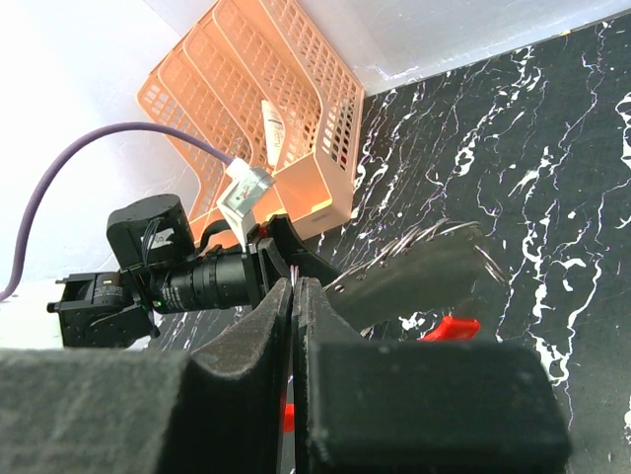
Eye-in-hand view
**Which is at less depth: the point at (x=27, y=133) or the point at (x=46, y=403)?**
The point at (x=46, y=403)

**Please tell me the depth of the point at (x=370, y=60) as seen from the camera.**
668 mm

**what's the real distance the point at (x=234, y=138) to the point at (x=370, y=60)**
294 mm

